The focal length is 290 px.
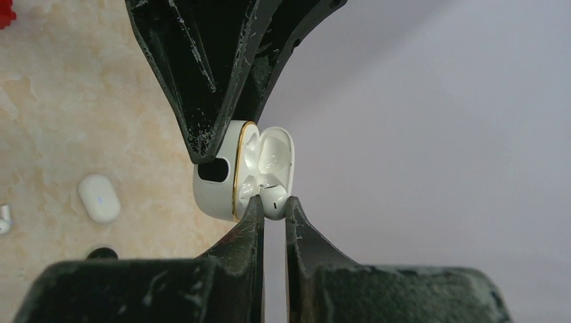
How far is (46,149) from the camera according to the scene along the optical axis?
354 millimetres

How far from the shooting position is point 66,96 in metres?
0.385

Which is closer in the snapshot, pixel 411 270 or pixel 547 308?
pixel 411 270

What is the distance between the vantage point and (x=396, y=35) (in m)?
0.628

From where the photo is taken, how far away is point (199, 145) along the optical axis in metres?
0.145

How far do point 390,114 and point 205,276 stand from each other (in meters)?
0.634

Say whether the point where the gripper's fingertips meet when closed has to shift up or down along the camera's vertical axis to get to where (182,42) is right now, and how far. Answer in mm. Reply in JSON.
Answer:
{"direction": "up", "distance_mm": 80}

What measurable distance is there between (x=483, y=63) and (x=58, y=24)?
27.41 inches

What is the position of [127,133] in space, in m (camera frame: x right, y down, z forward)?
(-0.247, -0.047, 0.452)

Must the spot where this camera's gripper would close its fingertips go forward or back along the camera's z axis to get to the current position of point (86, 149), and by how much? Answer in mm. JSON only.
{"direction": "forward", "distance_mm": 245}

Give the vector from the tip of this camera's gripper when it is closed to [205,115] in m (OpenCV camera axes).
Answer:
(-0.035, -0.044, -0.006)

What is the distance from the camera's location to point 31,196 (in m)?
0.333

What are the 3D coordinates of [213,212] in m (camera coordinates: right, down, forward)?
(-0.038, 0.026, 0.154)

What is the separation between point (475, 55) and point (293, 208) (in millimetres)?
600

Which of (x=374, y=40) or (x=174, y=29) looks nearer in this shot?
(x=174, y=29)

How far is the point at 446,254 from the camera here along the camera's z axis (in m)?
0.531

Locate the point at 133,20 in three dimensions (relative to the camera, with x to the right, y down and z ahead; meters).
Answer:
(-0.072, -0.068, 0.137)

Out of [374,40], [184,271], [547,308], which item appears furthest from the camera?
[374,40]

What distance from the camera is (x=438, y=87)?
57.3 centimetres

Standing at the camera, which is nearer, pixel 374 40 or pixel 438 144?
pixel 438 144

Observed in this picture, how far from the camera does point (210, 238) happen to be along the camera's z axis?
22.17 inches

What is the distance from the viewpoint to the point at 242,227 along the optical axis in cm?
10.0

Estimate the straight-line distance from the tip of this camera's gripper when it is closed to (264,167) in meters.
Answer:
0.025

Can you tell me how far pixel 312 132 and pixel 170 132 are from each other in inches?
12.67

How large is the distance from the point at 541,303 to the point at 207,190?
23.07 inches

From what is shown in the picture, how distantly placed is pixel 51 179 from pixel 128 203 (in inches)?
4.12

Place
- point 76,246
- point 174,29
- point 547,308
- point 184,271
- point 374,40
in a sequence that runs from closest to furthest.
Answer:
point 184,271
point 174,29
point 76,246
point 547,308
point 374,40
